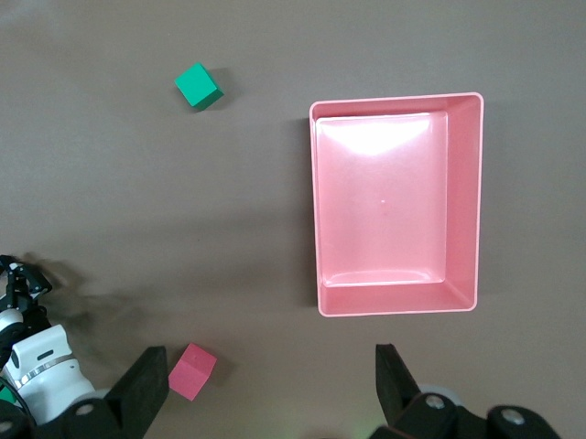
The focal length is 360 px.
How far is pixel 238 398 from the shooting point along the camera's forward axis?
0.689 metres

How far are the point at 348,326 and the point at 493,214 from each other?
1.057 ft

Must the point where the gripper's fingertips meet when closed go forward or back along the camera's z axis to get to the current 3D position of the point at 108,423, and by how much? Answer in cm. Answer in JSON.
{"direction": "back", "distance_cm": 6.8}

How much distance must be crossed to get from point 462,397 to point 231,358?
0.449 meters

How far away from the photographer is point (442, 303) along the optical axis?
56.2 cm

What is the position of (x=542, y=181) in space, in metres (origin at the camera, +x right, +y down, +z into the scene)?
(0.417, -0.067, 0.592)

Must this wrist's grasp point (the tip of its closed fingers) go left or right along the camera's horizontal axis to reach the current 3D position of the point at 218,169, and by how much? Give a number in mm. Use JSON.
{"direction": "left", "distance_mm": 121}

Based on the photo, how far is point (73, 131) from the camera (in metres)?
0.608

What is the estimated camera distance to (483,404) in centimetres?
67.1

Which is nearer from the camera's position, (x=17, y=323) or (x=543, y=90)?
(x=17, y=323)

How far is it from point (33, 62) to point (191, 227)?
1.245ft

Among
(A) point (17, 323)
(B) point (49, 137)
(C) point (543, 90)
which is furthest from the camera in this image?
(B) point (49, 137)

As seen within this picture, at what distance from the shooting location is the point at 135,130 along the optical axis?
60.4 centimetres

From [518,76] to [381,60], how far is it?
222mm

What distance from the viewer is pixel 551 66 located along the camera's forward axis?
55.9 centimetres

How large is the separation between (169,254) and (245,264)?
0.458 ft

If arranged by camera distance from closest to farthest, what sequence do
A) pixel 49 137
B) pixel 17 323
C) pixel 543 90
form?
pixel 17 323
pixel 543 90
pixel 49 137

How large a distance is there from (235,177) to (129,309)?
1.064 feet

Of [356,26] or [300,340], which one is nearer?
[356,26]

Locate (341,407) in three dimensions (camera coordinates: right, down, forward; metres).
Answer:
(0.091, 0.363, 0.684)

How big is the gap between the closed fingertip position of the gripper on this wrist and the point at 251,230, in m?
0.471

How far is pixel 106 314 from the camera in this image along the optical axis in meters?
0.668

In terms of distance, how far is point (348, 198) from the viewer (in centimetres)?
61.0

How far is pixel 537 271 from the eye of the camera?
2.035ft

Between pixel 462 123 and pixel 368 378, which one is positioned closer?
pixel 462 123

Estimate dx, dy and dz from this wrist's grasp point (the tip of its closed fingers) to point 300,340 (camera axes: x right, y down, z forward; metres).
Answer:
(0.022, 0.165, 0.498)

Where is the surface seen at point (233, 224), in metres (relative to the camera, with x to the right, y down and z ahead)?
(-0.108, 0.006, 0.627)
